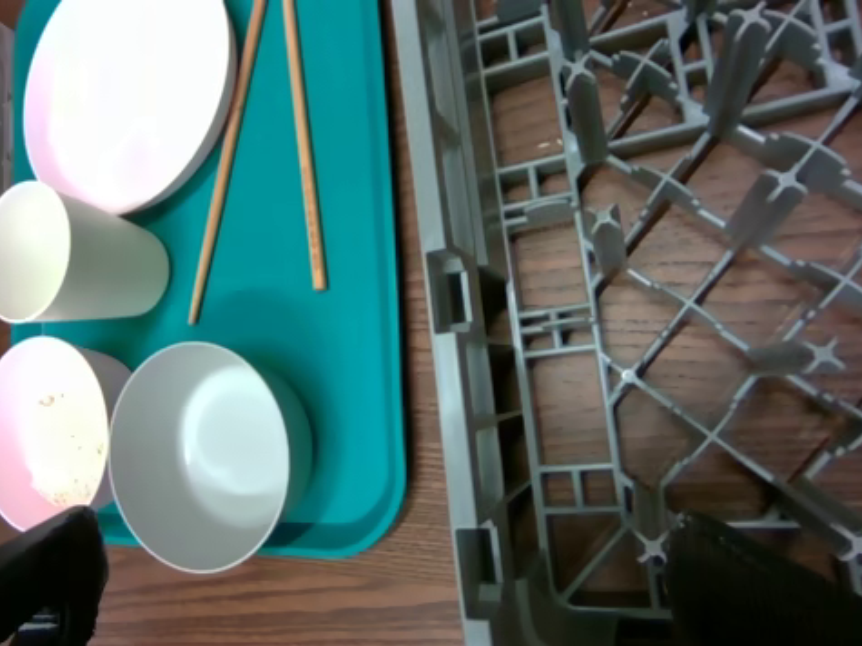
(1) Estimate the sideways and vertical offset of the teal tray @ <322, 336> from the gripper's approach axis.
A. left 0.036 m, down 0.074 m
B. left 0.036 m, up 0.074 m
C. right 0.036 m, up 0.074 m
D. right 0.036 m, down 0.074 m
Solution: A.
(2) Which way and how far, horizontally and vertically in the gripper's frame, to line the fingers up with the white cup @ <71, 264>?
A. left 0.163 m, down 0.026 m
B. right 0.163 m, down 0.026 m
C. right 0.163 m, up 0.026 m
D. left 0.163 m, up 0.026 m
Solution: A.
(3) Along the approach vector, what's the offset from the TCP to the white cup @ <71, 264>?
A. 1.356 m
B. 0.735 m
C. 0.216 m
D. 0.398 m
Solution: C.
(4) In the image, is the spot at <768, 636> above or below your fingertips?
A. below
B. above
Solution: A.
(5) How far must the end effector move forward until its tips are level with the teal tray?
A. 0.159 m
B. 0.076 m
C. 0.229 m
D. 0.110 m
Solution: C.
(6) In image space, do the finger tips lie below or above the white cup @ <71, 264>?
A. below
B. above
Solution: A.
